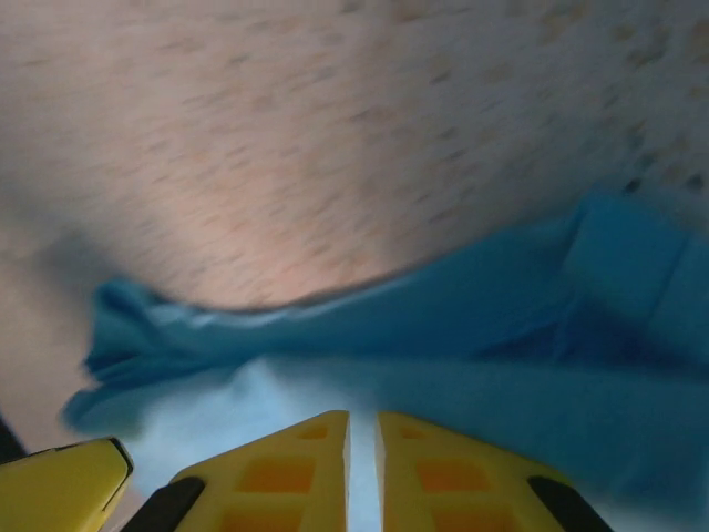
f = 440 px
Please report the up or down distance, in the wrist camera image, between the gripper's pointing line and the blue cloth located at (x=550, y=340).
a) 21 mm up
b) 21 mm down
a)

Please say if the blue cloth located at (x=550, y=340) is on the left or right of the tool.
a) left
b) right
b)

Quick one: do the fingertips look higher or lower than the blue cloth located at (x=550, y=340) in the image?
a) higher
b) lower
b)

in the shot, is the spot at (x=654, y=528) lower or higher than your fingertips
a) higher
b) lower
b)

